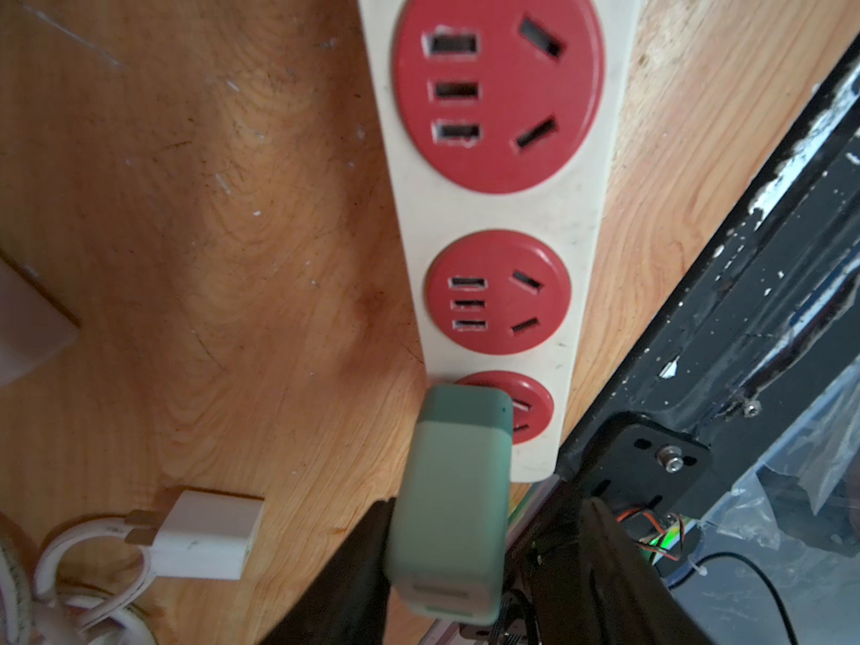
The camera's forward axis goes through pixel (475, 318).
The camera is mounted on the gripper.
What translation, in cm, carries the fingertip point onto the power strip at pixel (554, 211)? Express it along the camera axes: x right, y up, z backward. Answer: (1.4, 7.0, 2.3)
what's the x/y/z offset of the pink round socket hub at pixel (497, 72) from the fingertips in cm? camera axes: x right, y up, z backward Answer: (0.2, 8.7, 3.7)
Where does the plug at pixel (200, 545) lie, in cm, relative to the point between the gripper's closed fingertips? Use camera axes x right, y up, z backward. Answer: (-12.0, -4.1, -5.7)
